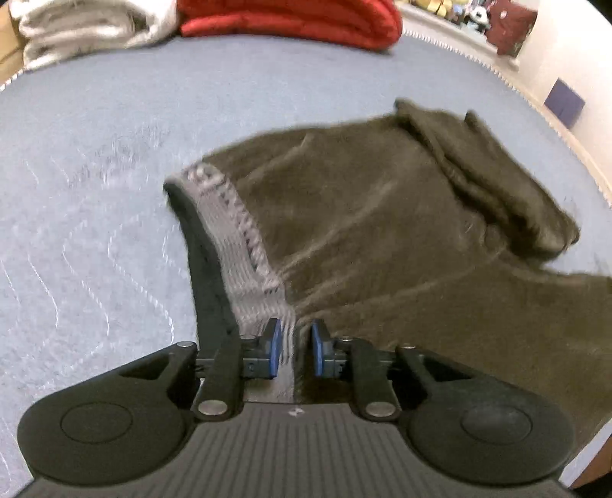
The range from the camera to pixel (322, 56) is 0.513 meters.
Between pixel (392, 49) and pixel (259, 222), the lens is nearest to pixel (259, 222).
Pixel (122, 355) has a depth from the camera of 0.164 meters.
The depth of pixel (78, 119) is 0.294 meters.
